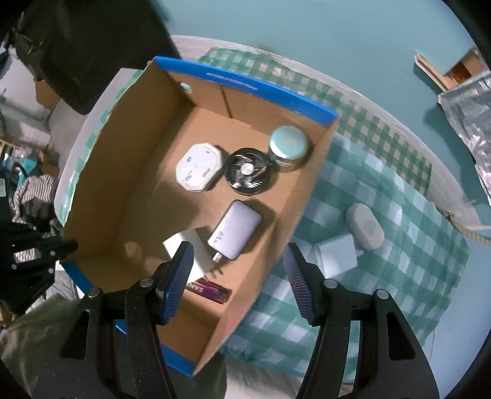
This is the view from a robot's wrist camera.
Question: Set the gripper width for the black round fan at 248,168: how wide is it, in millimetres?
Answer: 58 millimetres

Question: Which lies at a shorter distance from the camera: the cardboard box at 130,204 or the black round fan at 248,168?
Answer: the black round fan

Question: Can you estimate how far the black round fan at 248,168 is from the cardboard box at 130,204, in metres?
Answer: 0.197 metres

